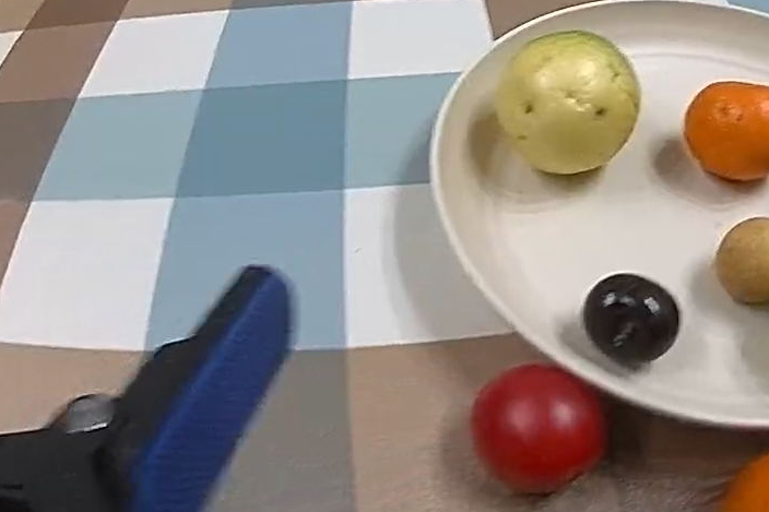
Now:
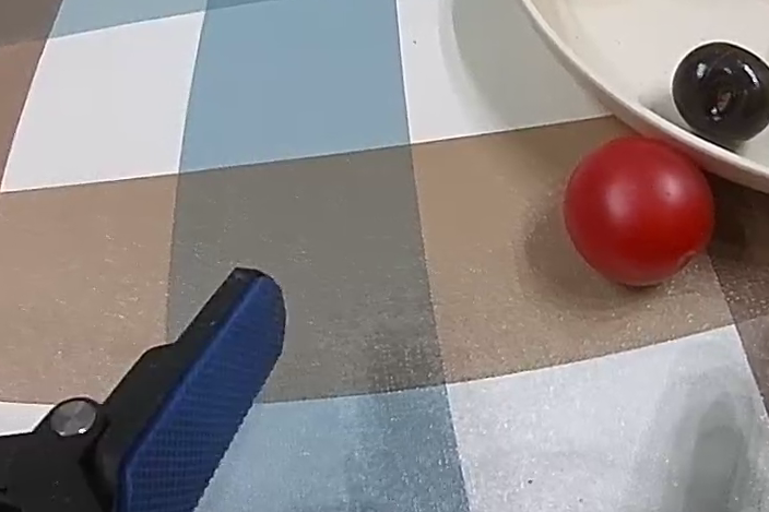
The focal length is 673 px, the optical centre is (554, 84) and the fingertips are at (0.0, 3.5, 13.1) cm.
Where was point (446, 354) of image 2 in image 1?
out of view
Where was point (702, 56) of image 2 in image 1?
[610, 286]
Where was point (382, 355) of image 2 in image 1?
out of view
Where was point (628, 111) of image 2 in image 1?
[530, 341]
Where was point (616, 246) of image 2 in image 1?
[513, 460]
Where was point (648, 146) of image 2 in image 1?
[545, 375]
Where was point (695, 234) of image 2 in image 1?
[586, 451]
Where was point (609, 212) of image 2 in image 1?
[508, 432]
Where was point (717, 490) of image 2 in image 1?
out of view
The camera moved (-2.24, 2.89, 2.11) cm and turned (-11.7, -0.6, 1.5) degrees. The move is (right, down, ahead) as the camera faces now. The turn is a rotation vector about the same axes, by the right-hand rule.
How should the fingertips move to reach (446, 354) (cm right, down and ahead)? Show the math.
In image 1: out of view, so can't triangulate
Estimated depth: about 15.8 cm
Right of the camera: about -2.7 cm
Down from the camera: about 6.8 cm
From the fingertips = (right, down, depth) - fingertips = (-2.7, 6.8, 15.8) - (0.0, 3.5, 13.1) = (-2.7, 3.3, 2.7) cm
If I closed now, would that point be between the fingertips? no
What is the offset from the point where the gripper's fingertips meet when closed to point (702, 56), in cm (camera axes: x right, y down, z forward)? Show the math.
In image 1: (610, 286)
Lens distortion: too large to triangulate
Estimated depth: about 19.1 cm
Right of the camera = (x - centre x) * depth / focal length = (702 - 554) * 19.1 / 673 = 4.2 cm
Down from the camera = (y - centre y) * depth / focal length = (56 - 84) * 19.1 / 673 = -0.8 cm
From the fingertips = (right, down, depth) - fingertips = (4.2, -0.8, 19.1) - (0.0, 3.5, 13.1) = (4.2, -4.3, 6.0) cm
If I closed now, would that point be between the fingertips? no
